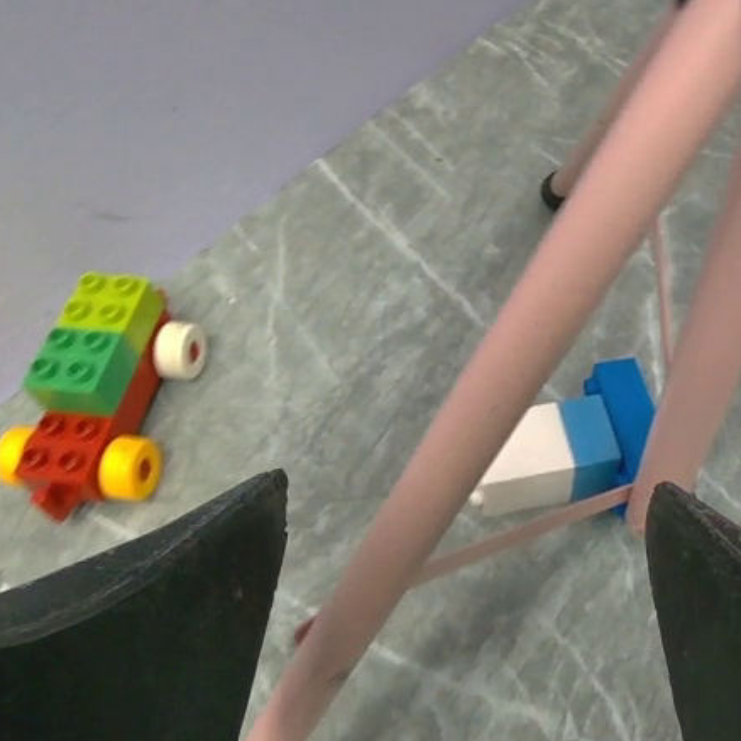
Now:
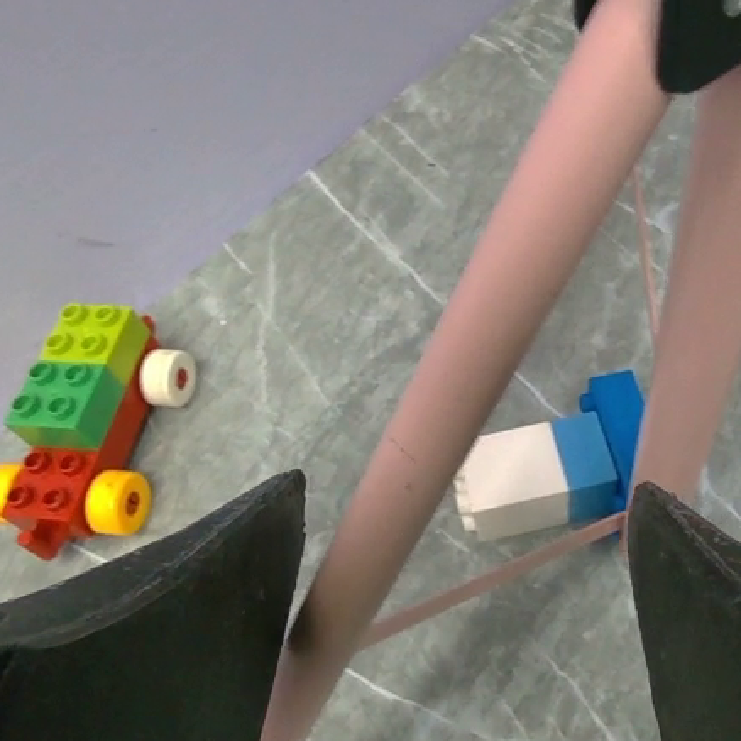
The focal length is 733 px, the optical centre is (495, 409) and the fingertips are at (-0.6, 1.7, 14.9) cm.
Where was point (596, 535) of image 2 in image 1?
[596, 508]
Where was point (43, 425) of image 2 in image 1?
[59, 388]
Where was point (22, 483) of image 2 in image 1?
[37, 444]
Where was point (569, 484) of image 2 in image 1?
[573, 462]
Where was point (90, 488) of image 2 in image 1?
[105, 452]
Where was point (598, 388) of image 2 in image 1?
[602, 373]
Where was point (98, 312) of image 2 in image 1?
[117, 281]
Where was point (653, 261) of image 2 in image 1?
[652, 259]
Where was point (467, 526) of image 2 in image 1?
[474, 501]
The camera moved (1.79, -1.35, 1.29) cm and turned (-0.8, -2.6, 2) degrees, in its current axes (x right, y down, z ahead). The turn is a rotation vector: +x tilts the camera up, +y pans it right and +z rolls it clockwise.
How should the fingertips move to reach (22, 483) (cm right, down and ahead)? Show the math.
In image 1: (37, 444)
Lens distortion: small
Corrected for the turn = (37, 444) rotated by (0.8, 2.6, -2) degrees = (84, 448)
Shift in x = 84 - 22 = 62 px
Pixels from centre = 84 - 495 = -411 px
Depth = (focal length * move right - pixels from centre * move ahead) / shift = (733 * 1.79 - (-411) * 1.29) / 62 = (1312.07 - (-530.19)) / 62 = 1842.26 / 62 = 29.7 cm
Right of the camera: about -19.4 cm
Down from the camera: about 3.0 cm
Offset = (right, down, depth) - fingertips = (-19.4, 3.0, 29.7) - (-0.6, 1.7, 14.9) = (-18.8, 1.3, 14.8) cm
Would closing now pinch that exact spot? no
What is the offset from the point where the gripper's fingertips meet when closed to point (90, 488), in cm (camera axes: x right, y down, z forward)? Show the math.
In image 1: (105, 452)
Lens distortion: small
Corrected for the turn = (105, 452) rotated by (0.8, 2.6, -2) degrees = (149, 454)
Shift in x = 149 - 90 = 59 px
Pixels from centre = 149 - 495 = -346 px
Depth = (focal length * move right - pixels from centre * move ahead) / shift = (733 * 1.79 - (-346) * 1.29) / 59 = (1312.07 - (-446.34)) / 59 = 1758.41 / 59 = 29.8 cm
Right of the camera = (x - centre x) * depth / focal length = (90 - 495) * 29.8 / 733 = -16.5 cm
Down from the camera = (y - centre y) * depth / focal length = (488 - 409) * 29.8 / 733 = 3.2 cm
Offset = (right, down, depth) - fingertips = (-16.5, 3.2, 29.8) - (-0.6, 1.7, 14.9) = (-15.9, 1.5, 14.9) cm
Would closing now pinch that exact spot? no
